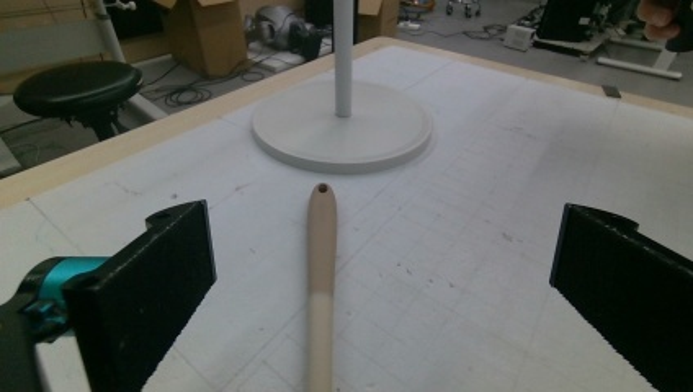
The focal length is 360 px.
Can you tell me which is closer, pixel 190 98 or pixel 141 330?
pixel 141 330

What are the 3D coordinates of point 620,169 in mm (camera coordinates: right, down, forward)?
(289, -27, 368)

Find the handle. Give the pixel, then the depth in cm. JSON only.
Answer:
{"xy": [322, 278], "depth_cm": 22.5}

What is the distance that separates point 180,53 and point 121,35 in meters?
0.365

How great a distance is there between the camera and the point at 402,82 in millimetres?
532

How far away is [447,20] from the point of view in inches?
136.85

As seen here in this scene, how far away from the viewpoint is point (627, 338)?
7.1 cm

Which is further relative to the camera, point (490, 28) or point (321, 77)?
point (490, 28)

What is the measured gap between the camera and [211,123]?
0.417m

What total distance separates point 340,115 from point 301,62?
2.099m

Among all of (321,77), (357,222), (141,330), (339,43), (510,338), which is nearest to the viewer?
(141,330)

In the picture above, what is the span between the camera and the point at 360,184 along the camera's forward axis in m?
0.333

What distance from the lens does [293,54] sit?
7.762ft

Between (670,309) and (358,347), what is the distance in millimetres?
168

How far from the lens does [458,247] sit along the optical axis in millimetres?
272

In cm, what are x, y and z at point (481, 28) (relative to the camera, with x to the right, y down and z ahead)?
(128.2, -156.4, 330.1)

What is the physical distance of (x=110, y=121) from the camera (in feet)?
3.372

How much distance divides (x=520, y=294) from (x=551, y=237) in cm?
7.3
